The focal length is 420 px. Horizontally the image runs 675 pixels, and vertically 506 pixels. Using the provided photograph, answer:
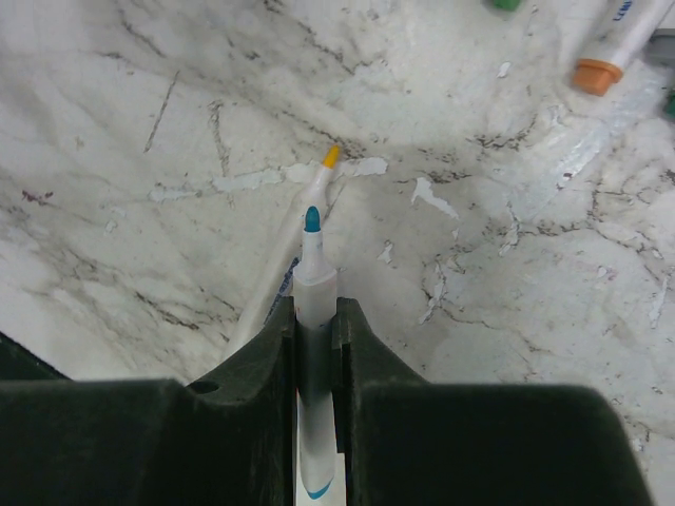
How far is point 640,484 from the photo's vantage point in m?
0.030

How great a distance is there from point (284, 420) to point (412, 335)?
8.5 cm

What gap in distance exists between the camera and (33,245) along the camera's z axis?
175 mm

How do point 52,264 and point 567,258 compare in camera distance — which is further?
point 52,264

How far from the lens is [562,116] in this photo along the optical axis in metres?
0.127

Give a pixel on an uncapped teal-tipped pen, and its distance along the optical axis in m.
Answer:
[314,275], 0.122 m

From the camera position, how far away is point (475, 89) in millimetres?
129

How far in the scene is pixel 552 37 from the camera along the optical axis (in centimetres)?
12.1

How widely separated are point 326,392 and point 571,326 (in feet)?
0.303

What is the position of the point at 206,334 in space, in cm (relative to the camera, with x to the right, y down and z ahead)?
(-5.7, 3.4, 17.6)

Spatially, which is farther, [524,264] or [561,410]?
[524,264]

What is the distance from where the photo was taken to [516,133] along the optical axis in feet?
0.430

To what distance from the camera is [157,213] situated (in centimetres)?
16.1

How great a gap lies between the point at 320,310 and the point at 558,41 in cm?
10.6

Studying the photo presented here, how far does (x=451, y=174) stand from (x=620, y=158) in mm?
52

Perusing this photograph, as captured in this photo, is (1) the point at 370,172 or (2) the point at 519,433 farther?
(1) the point at 370,172

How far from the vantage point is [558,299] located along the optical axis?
14.7 cm

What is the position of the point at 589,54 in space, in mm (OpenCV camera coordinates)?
(70, -56, 115)
